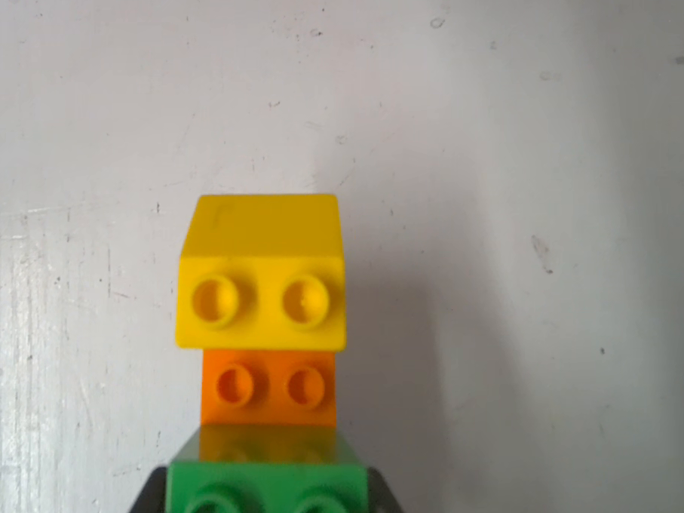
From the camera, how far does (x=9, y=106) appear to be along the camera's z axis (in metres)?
0.18

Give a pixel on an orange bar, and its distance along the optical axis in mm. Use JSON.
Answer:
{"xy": [271, 388], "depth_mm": 100}

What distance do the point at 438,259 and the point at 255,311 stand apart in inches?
4.30

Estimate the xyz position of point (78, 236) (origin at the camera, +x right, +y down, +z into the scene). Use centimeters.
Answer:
(-9.8, -0.7, 17.6)

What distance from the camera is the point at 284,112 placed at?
191 mm

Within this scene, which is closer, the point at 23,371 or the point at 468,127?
the point at 23,371

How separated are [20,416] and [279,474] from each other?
134mm

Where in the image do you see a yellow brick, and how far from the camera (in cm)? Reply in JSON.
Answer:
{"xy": [259, 267], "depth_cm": 9.3}

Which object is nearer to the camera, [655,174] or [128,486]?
[128,486]

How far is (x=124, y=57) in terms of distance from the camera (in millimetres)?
188

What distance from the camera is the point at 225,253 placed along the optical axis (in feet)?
0.31

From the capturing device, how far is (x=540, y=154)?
199 millimetres

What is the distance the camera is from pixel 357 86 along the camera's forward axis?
19.6cm

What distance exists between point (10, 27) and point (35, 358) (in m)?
0.13

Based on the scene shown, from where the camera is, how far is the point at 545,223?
19.5 centimetres

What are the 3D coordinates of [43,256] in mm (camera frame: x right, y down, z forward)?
(-111, 0, 174)

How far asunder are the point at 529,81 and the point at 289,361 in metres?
0.15

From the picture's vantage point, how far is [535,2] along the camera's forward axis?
0.684ft
